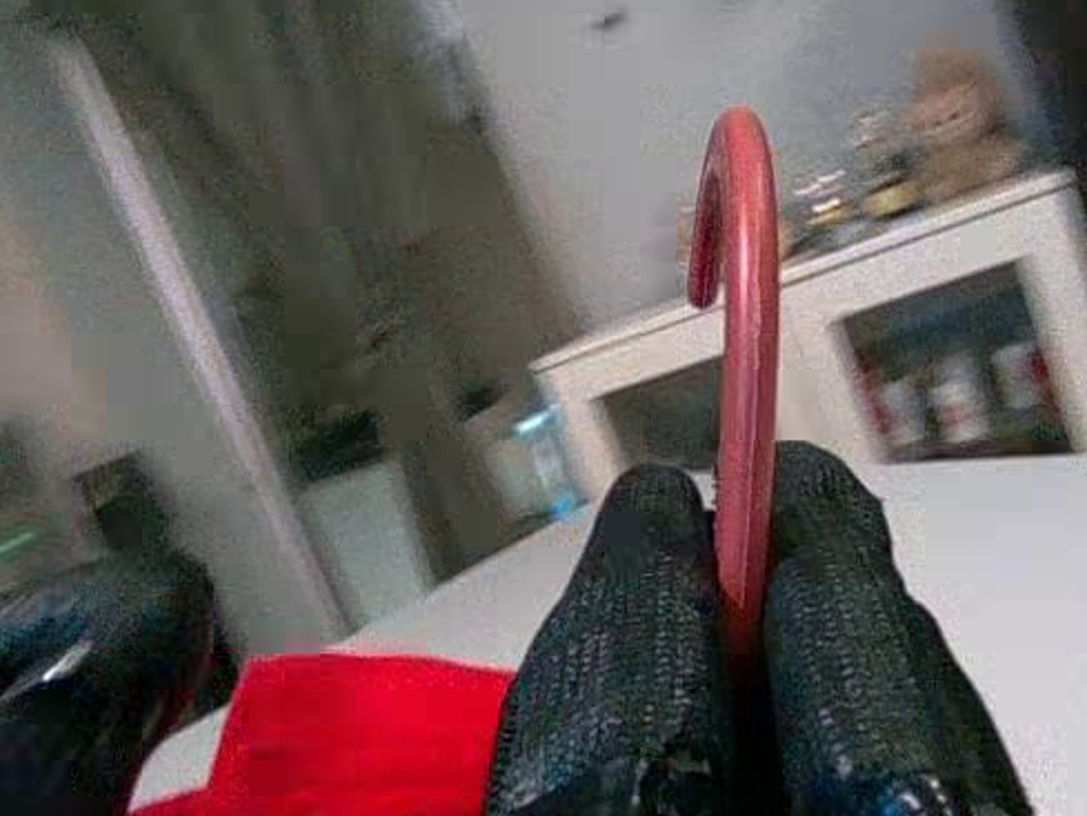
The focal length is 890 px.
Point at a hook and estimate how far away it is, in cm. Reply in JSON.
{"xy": [741, 247], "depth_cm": 7.6}
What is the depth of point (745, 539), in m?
0.072
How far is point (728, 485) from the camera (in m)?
0.073
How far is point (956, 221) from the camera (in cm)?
106.9
